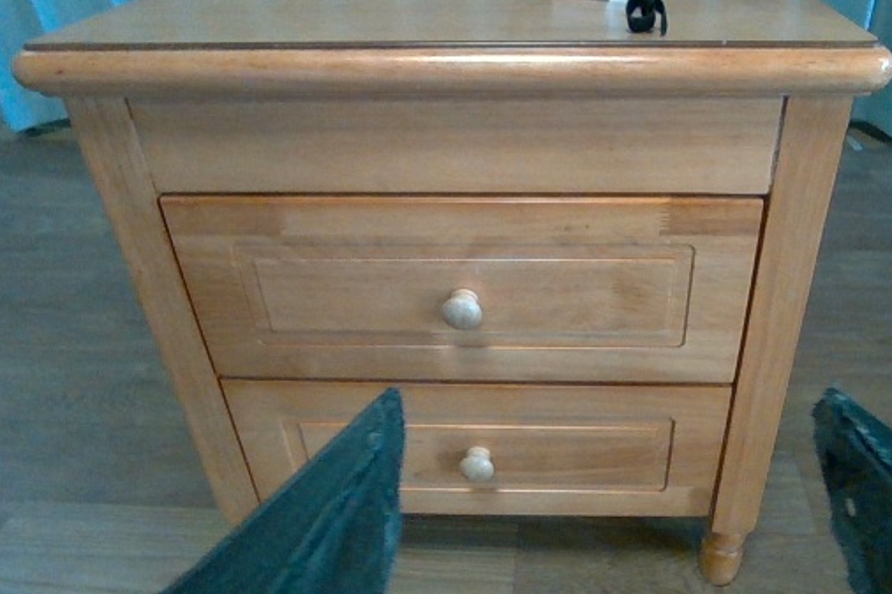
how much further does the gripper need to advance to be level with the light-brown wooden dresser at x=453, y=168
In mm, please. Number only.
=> 314
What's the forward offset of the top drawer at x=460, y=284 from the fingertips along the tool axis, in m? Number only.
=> 0.314
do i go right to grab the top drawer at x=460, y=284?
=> No.
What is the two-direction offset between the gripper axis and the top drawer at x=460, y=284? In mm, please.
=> 61 left, 183 down
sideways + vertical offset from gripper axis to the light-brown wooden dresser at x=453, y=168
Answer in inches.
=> 2.4 left, 3.9 down
